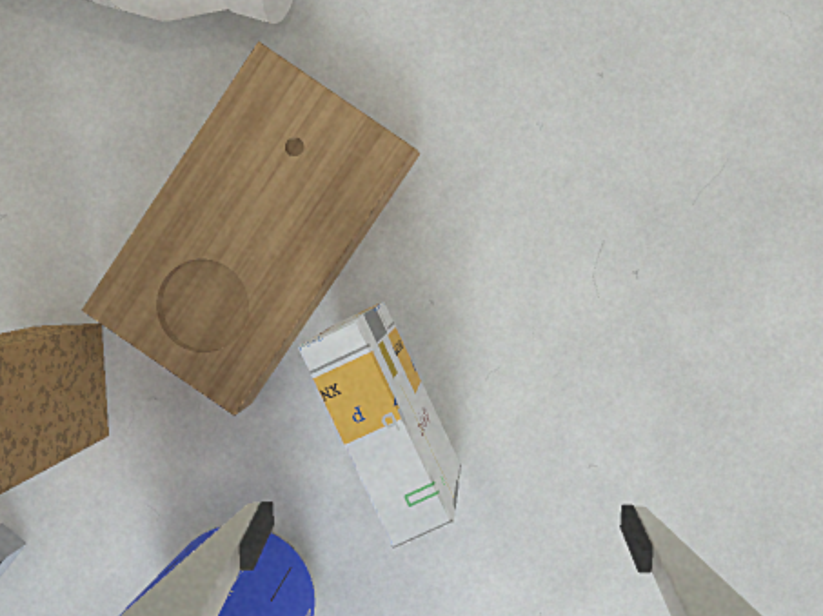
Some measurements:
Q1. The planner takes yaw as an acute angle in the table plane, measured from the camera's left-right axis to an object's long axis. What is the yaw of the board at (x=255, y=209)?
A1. ~56 deg

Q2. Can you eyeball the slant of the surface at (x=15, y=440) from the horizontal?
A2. ~90 deg

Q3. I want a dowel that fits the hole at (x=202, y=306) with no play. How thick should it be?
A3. ~3 cm

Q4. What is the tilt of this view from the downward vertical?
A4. ~9 deg

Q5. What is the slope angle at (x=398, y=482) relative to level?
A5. ~0 deg

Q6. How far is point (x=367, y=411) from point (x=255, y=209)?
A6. ~8 cm

